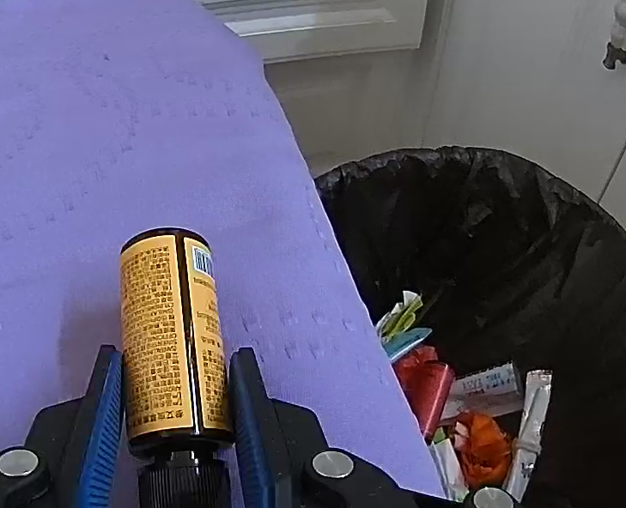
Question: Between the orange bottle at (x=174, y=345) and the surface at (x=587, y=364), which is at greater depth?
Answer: surface at (x=587, y=364)

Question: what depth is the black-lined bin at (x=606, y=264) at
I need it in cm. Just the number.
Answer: 31.2

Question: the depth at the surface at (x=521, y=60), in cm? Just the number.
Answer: 57.3

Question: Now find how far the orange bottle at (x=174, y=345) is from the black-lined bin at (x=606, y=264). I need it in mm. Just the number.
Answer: 305

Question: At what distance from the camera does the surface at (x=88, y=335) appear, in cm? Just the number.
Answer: 14.0

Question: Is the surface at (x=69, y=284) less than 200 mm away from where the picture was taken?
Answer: yes

